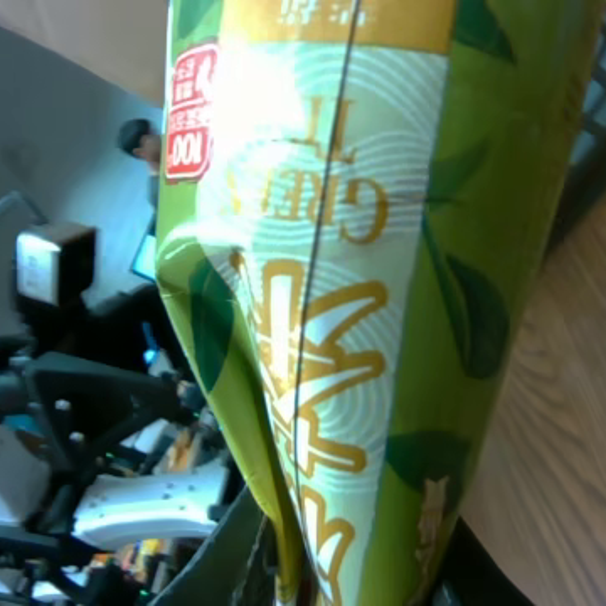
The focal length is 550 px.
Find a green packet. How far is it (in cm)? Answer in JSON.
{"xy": [372, 116], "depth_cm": 6.1}
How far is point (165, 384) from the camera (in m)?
0.30
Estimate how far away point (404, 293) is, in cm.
6.3
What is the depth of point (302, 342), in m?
0.07
